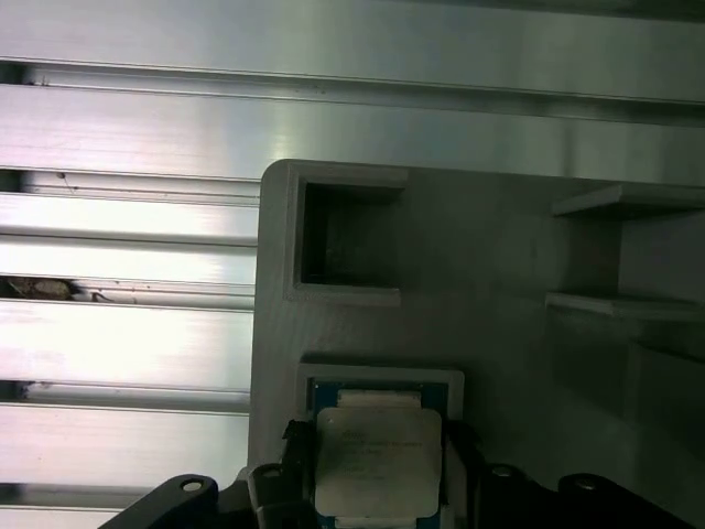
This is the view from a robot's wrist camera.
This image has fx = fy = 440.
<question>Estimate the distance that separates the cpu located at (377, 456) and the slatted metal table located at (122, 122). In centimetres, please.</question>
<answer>Approximately 15.1 cm.</answer>
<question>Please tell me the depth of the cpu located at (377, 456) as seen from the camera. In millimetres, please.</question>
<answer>Approximately 146 mm.</answer>
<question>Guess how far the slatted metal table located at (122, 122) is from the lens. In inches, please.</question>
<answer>Approximately 6.3 in.</answer>
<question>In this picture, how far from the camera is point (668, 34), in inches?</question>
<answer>Approximately 6.5 in.</answer>
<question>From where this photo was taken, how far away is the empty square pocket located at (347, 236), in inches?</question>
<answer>Approximately 6.2 in.</answer>
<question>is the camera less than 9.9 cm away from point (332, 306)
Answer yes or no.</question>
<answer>No.</answer>
